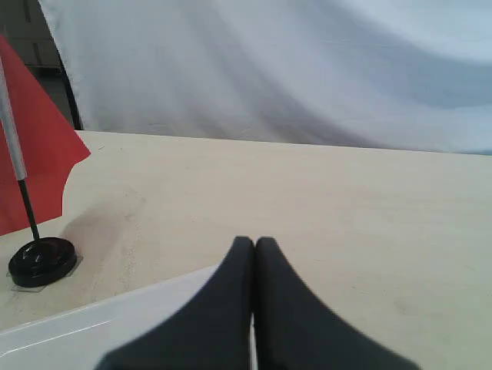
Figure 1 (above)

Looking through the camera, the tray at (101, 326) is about 333 mm away.
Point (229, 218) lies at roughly 475 mm from the camera.
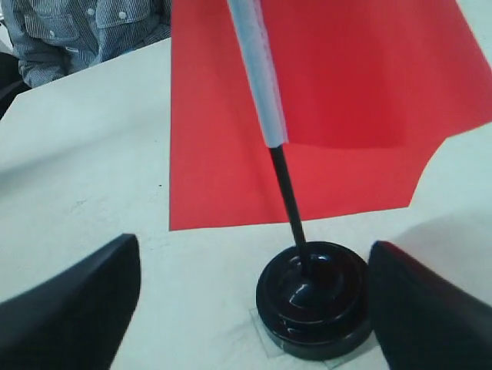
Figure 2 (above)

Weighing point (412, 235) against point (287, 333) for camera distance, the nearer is point (287, 333).
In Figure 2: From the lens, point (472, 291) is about 182 mm away.
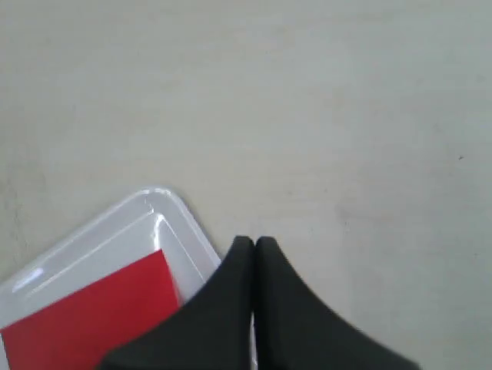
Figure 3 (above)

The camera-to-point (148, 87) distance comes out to 333 mm.
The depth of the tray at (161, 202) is 313 mm.
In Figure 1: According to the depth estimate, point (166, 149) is 649 mm from the camera.
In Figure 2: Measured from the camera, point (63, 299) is 76 mm away.
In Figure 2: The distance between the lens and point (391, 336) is 89 mm.
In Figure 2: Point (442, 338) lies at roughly 68 mm from the camera.
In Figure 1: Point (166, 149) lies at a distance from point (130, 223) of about 208 mm.
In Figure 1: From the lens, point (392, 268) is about 400 mm away.
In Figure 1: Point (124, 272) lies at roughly 392 mm from the camera.
